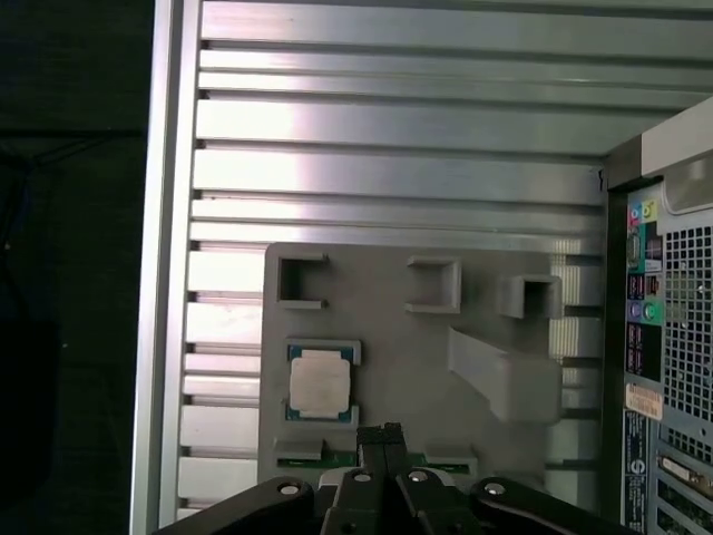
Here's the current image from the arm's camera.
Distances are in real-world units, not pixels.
For the log: distance between the point at (231,127) and the point at (61,125)? Reply in plain English.

I'd say 112.8 cm.

What's nearer the camera in this picture, the point at (47,173) or the point at (231,127)? Reply in plain English.

The point at (231,127) is closer.

How far is the point at (562,167) from me, looking through this camera? Reply in plain English.

The depth is 34.5 cm.

between the point at (603,161) and the point at (61,125) which is further from camera
Reply in plain English.

The point at (61,125) is the more distant one.

